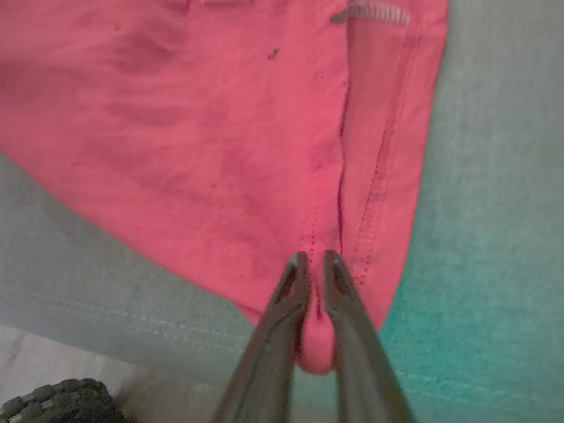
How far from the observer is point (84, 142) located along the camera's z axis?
0.180m

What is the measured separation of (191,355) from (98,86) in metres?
0.164

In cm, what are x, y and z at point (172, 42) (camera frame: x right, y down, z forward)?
(-6.4, -9.9, 18.3)

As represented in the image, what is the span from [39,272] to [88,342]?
0.201 ft

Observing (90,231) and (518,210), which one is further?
(90,231)

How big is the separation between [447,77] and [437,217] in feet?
0.248

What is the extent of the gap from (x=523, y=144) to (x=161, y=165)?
0.181 meters

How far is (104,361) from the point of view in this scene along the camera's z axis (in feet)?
0.591

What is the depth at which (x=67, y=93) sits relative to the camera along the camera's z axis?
188mm

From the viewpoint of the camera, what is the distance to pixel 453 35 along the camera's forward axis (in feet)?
0.492

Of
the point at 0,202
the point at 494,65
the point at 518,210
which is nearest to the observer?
the point at 518,210

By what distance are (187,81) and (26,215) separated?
153 millimetres

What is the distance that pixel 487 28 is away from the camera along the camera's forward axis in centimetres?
14.6

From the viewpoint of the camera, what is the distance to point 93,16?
0.623ft

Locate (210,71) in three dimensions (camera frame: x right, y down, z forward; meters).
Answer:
(-0.040, -0.079, 0.175)

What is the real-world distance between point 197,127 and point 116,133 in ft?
0.157

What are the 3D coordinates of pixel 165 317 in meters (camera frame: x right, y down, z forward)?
(-0.064, 0.059, 0.162)

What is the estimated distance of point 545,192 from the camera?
11.0 centimetres

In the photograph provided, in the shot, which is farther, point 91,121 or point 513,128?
point 91,121

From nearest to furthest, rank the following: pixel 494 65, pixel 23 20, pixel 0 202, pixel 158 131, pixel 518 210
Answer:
pixel 518 210
pixel 494 65
pixel 158 131
pixel 23 20
pixel 0 202

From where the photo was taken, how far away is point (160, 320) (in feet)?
0.534

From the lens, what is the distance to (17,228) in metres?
0.218

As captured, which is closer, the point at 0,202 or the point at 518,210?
the point at 518,210
